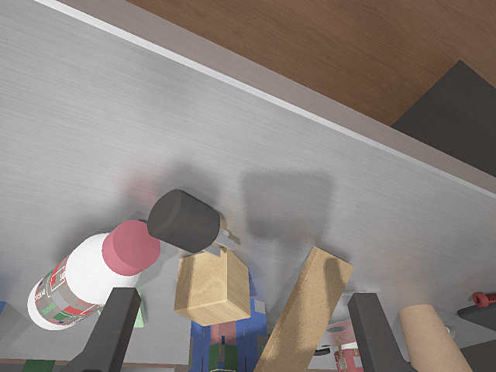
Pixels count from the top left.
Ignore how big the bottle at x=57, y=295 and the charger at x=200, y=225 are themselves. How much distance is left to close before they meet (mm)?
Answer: 10 mm
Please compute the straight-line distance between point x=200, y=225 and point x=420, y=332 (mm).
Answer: 316 mm
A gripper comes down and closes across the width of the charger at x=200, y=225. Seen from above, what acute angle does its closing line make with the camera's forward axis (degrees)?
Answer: 48°
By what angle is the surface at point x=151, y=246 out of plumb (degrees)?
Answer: 0°
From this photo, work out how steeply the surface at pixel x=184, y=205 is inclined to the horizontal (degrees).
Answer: 83°
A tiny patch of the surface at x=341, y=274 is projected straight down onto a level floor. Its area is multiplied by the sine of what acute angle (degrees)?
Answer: 46°
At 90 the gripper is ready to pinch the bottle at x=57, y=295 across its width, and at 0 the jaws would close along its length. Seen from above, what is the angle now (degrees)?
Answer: 45°
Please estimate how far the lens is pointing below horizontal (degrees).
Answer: 42°
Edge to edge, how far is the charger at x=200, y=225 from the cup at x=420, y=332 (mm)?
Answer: 281 mm
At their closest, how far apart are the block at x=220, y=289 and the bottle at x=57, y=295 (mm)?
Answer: 30 mm
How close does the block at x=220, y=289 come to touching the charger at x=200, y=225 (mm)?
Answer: 21 mm
